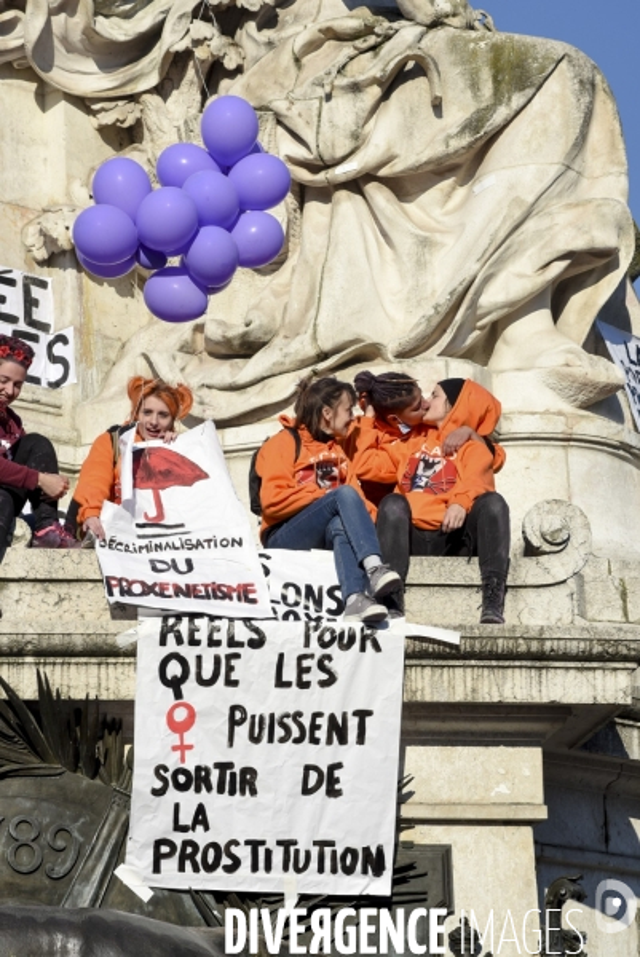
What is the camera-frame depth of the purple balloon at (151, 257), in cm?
1571.1
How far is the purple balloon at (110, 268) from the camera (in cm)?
1571.9
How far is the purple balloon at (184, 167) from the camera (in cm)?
1580.5
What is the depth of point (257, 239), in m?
15.797
